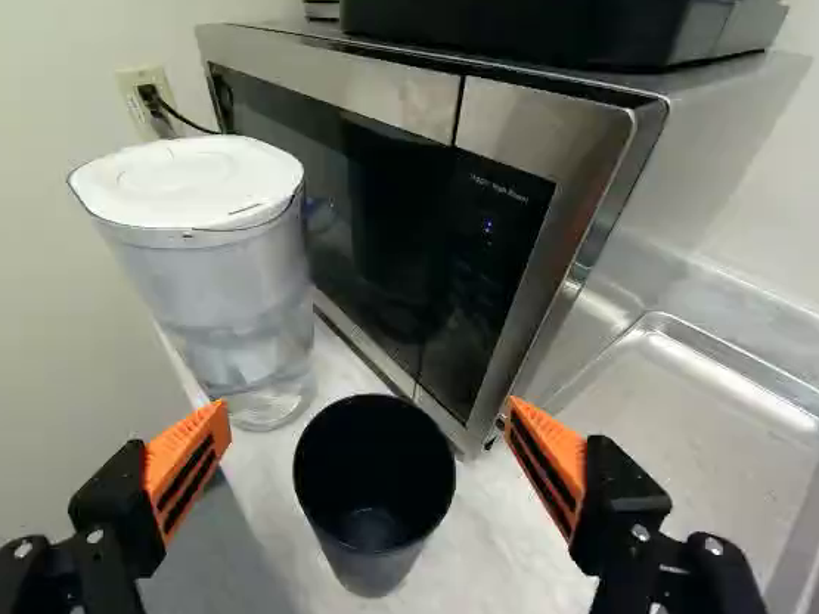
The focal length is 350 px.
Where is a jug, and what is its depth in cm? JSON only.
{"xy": [226, 285], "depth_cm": 23.2}
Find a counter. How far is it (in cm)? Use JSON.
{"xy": [506, 570], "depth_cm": 29.0}
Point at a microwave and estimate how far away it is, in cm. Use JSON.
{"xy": [470, 230], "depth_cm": 21.5}
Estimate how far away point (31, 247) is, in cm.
53.3
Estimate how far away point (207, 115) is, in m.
0.577
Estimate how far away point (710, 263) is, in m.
0.449
